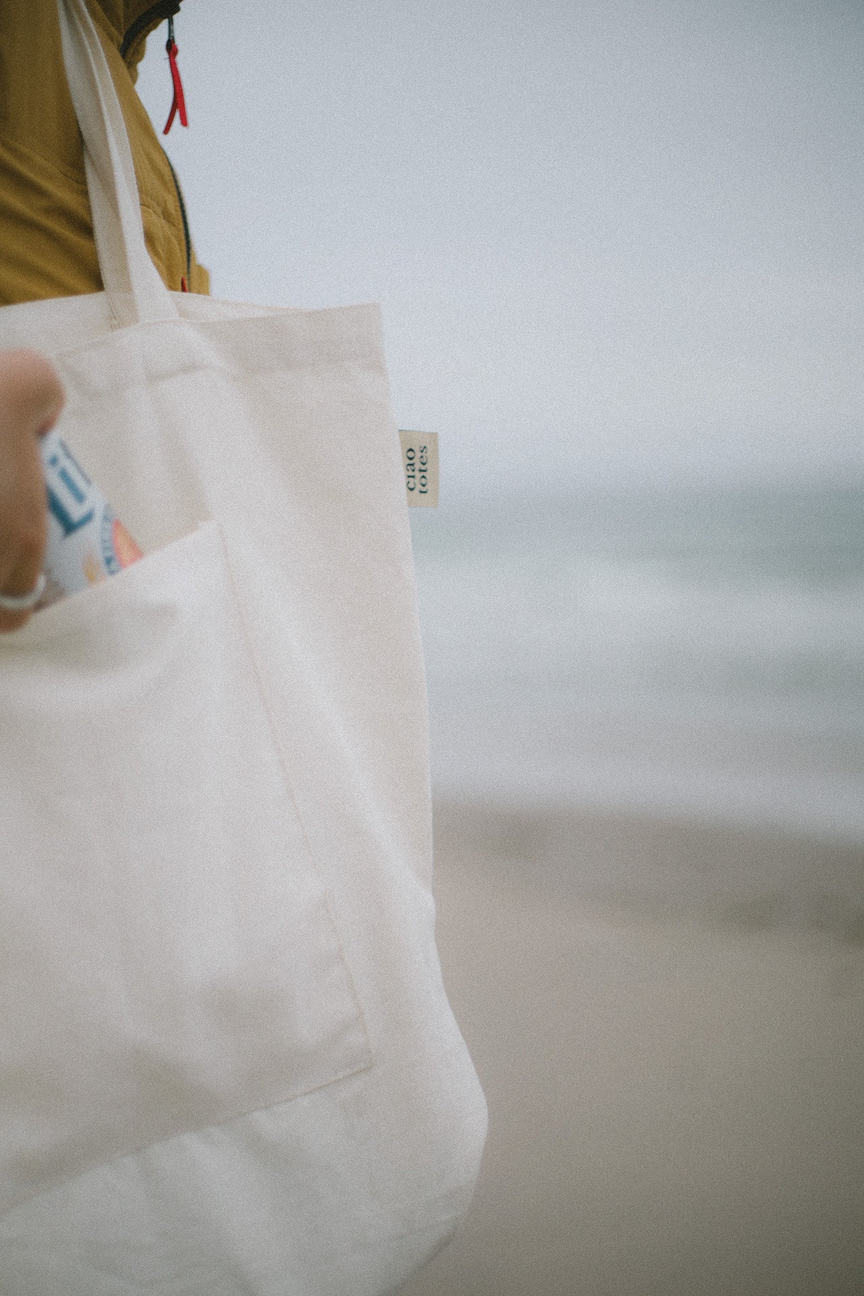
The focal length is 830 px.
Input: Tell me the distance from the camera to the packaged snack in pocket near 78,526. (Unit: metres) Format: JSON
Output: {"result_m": 0.271}
